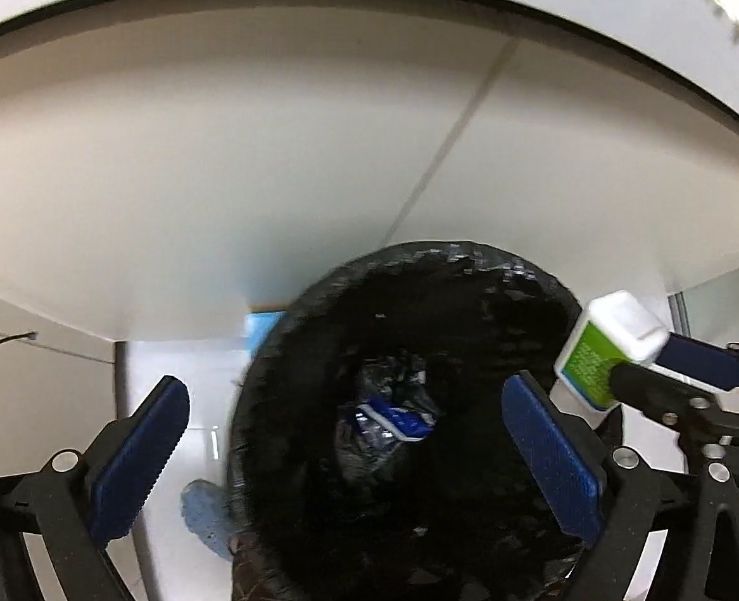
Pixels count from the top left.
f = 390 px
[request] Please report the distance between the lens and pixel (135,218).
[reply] 0.205 m
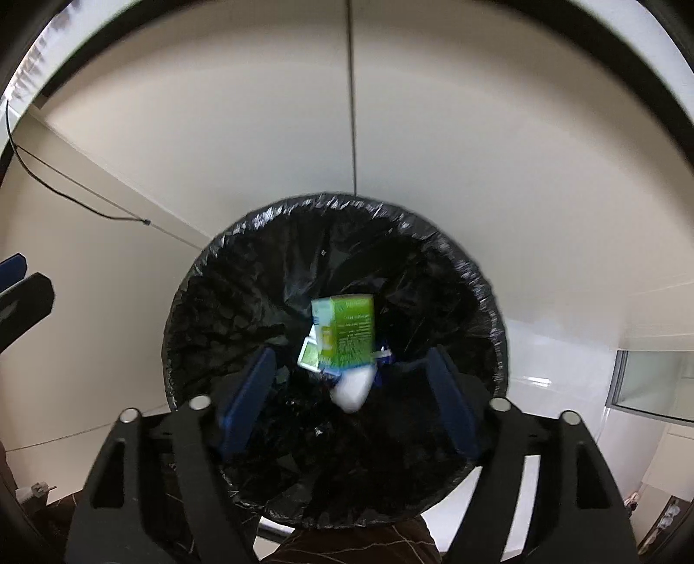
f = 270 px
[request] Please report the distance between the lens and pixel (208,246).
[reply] 0.194 m
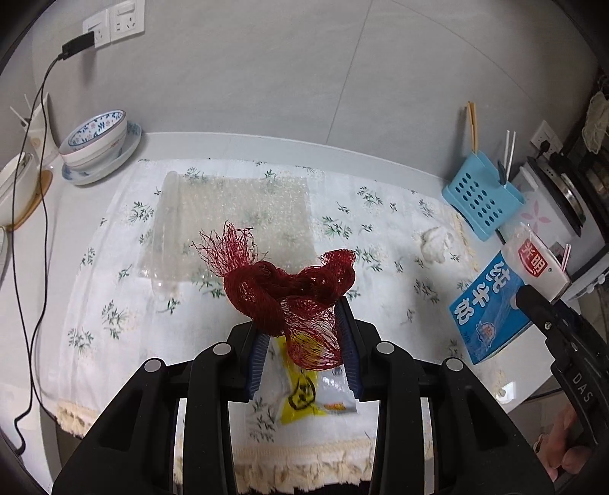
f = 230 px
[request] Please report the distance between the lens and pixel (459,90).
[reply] 0.300 m
